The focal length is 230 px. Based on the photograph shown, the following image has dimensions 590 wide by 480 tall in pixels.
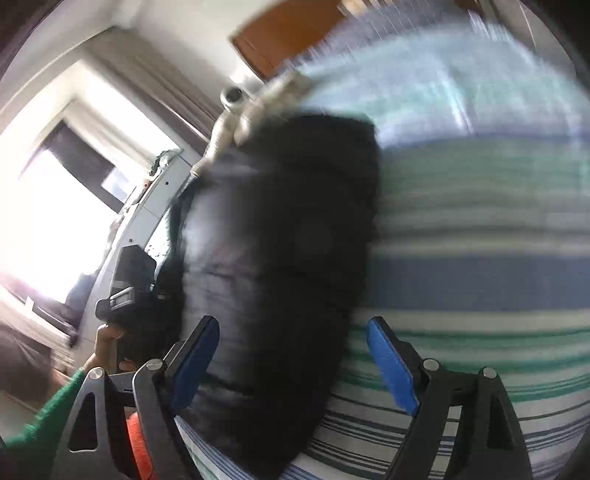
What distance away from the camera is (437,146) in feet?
0.76

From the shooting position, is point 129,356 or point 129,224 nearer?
point 129,356

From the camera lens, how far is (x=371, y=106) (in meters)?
0.39

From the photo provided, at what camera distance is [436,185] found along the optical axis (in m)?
0.20

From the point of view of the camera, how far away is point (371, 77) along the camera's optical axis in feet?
1.60

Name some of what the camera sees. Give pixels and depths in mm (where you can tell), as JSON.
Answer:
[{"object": "cream towel", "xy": [258, 111], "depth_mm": 664}, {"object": "bright window", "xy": [48, 222]}, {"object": "wooden headboard", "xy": [288, 41]}]

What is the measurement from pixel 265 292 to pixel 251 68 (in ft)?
5.99

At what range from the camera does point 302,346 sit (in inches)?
5.93

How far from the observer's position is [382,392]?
13.9 centimetres

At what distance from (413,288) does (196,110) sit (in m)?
2.29

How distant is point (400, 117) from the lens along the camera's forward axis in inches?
12.43

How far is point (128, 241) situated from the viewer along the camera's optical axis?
1.59 meters

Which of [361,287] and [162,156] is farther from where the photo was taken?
[162,156]

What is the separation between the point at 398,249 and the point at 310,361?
128 millimetres

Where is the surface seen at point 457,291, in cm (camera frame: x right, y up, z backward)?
(13.5, -2.9, -14.5)

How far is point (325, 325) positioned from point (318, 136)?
17.7 centimetres

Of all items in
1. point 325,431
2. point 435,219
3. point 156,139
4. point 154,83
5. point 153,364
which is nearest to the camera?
point 153,364

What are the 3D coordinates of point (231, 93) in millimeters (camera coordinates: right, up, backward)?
(-490, 1336, -1487)
